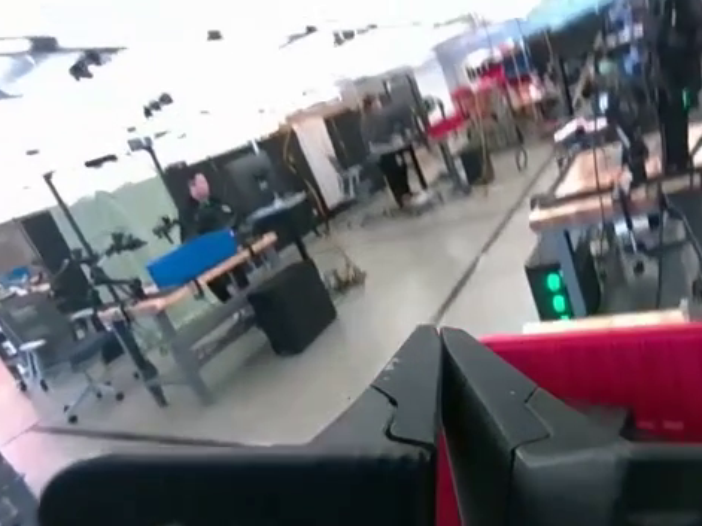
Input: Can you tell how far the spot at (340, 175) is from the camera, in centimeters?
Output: 611.6
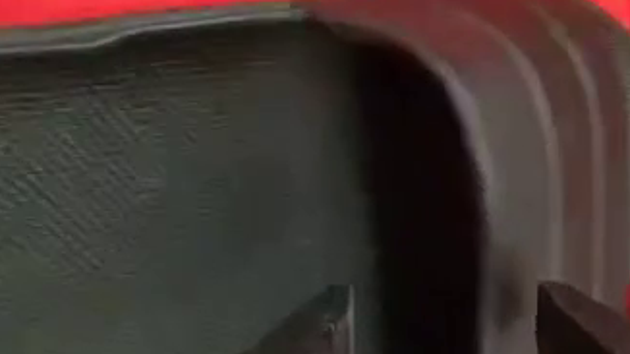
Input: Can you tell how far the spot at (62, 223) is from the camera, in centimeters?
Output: 11.7
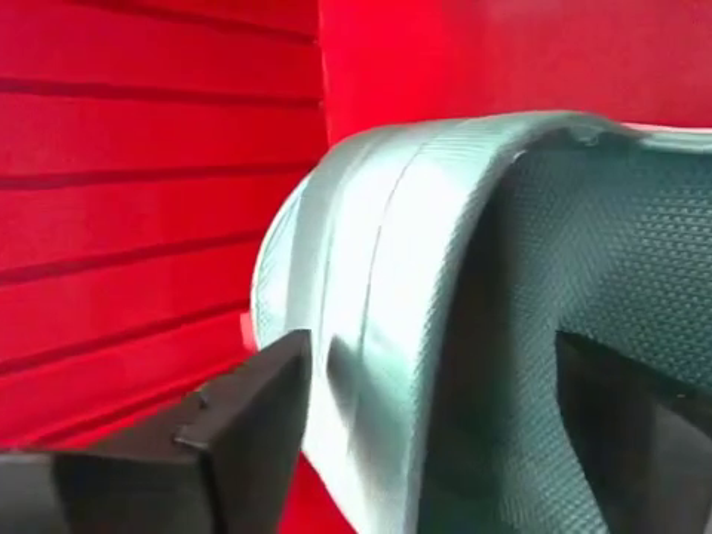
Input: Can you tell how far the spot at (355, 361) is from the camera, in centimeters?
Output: 10.0
